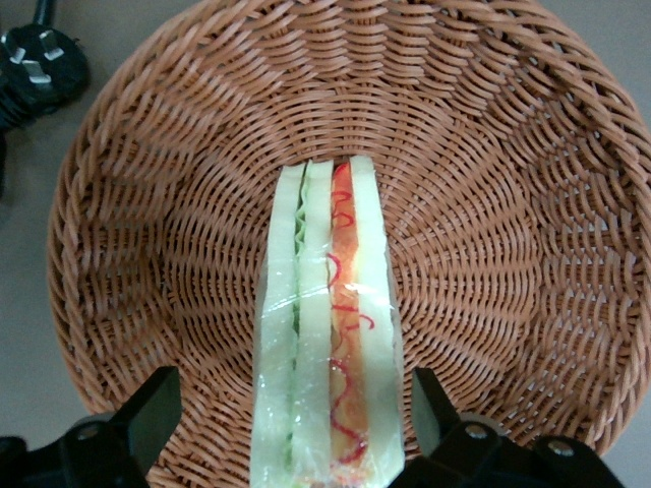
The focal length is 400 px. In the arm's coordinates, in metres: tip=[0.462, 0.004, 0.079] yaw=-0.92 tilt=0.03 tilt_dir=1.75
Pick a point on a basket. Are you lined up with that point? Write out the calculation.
Basket: pixel (507, 142)
Where the gripper would land: (298, 375)
Gap right in the image ≈ 0.107 m
Gap up in the image ≈ 0.099 m
Image right, in the arm's axes = (cos(yaw), sin(yaw)) = (cos(-0.92), sin(-0.92)) = (0.606, -0.796)
Image up, in the arm's axes = (-sin(yaw), cos(yaw)) = (0.796, 0.606)
Move = gap right · image right + gap up · image up = 0.107 · (0.606, -0.796) + 0.099 · (0.796, 0.606) = (0.144, -0.025) m
Goal = tip + move = (0.462, 0.004) + (0.144, -0.025) = (0.606, -0.021) m
Length of the move = √(0.144² + (-0.025)²) = 0.146 m
Lined up (within 0.02 m)? 0.146 ≥ 0.02, so no
